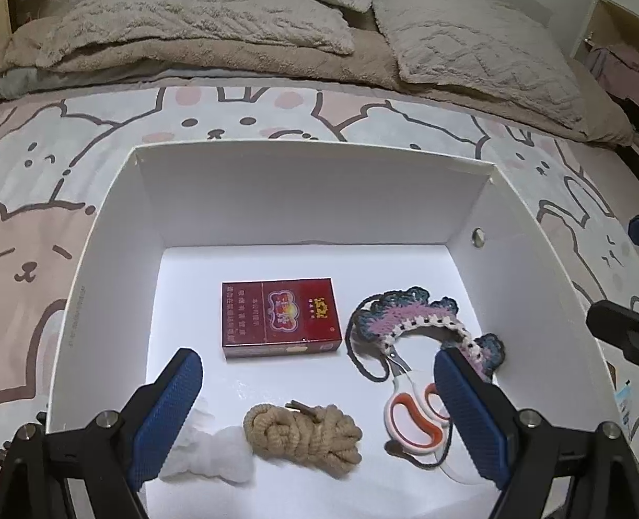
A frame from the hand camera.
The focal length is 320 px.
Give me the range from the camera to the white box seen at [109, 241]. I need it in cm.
Roughly 16.5 cm.
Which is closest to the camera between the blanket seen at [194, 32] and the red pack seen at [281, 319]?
Going with the red pack.
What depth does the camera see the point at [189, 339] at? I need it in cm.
I'd say 23.3 cm.
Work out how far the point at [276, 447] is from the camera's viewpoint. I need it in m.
Approximately 0.170 m.
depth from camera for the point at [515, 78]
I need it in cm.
Approximately 60.9 cm.
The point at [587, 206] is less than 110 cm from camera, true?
Yes
